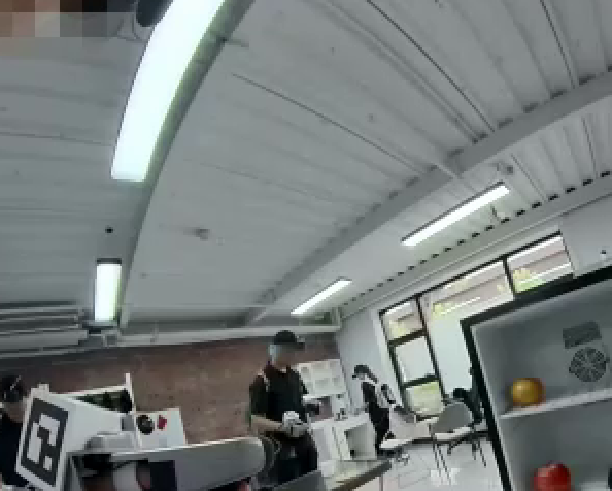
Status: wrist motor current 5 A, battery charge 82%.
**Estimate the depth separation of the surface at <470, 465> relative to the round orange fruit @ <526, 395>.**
1.95 metres

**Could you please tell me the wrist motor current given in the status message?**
5 A

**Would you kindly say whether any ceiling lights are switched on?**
Yes, several ceiling lights are switched on.

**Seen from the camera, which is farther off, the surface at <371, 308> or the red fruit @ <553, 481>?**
the surface at <371, 308>

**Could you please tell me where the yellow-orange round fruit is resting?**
It is resting on a shelf of the white shelving unit with a dark edge.

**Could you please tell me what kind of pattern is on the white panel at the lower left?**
A black-and-white square marker pattern

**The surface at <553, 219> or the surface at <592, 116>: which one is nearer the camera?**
the surface at <592, 116>

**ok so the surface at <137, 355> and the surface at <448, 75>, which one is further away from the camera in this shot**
the surface at <137, 355>

